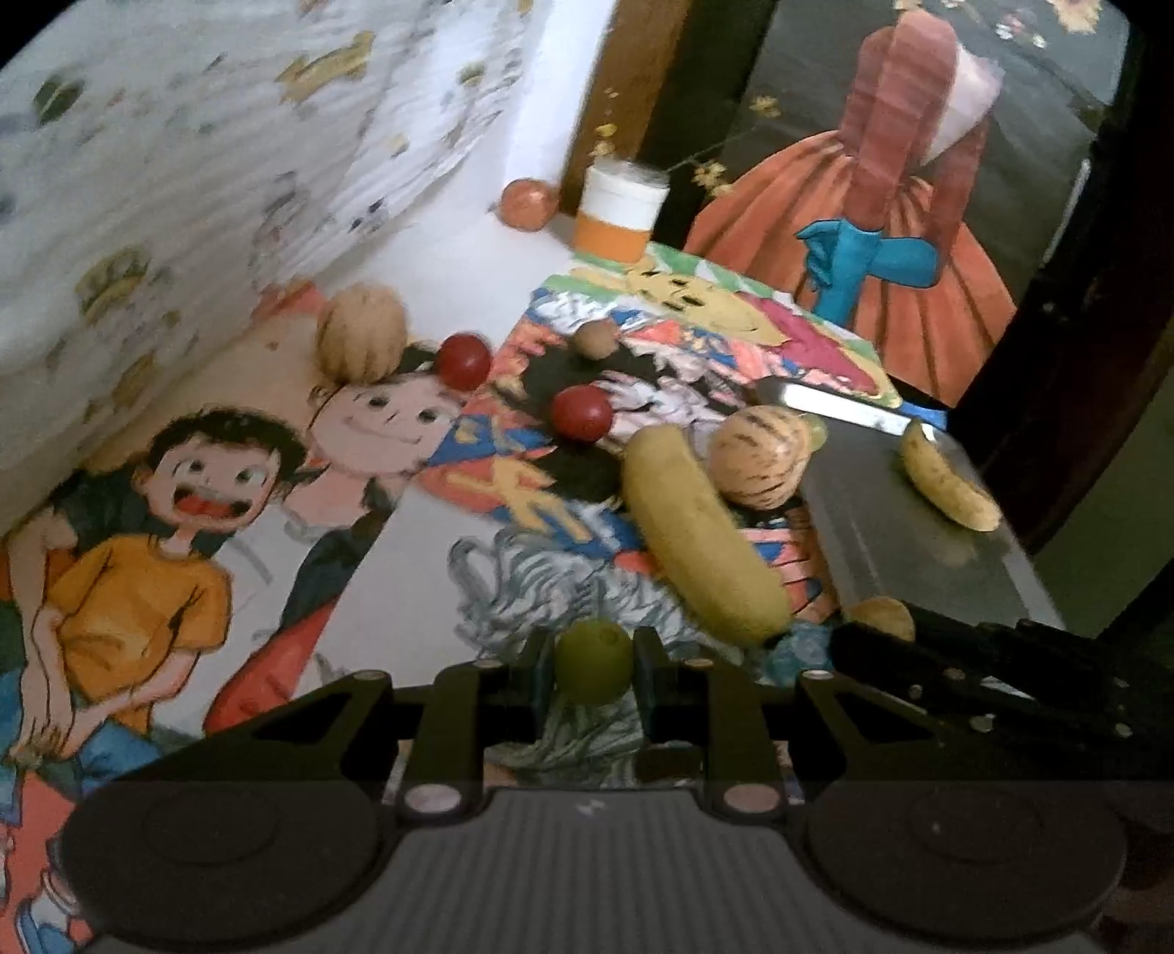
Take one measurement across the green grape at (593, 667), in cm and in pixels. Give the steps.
Physical size: about 2.4 cm
Edges: (593, 618), (593, 706)
Apparent size = 706 - 618 = 88 px
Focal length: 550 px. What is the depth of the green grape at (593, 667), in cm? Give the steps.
Distance = focal length * physical size / apparent size = 550 * 2.4 / 88 = 15.0 cm
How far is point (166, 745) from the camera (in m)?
0.11
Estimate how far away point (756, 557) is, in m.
0.21
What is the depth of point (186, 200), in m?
0.14
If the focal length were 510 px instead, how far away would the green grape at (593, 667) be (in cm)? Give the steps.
Distance = focal length * physical size / apparent size = 510 * 2.4 / 88 = 13.9 cm
